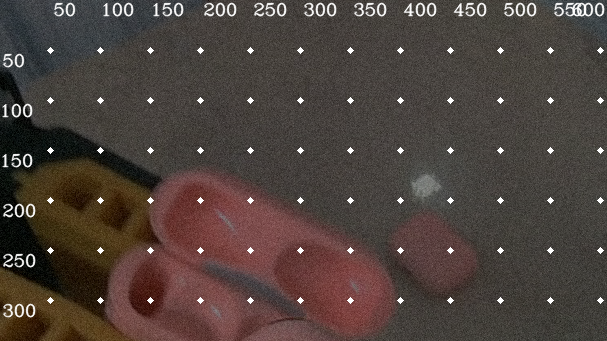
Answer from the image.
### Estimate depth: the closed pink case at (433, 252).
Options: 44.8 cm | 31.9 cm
44.8 cm

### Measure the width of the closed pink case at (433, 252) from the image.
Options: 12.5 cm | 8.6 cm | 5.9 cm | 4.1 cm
5.9 cm

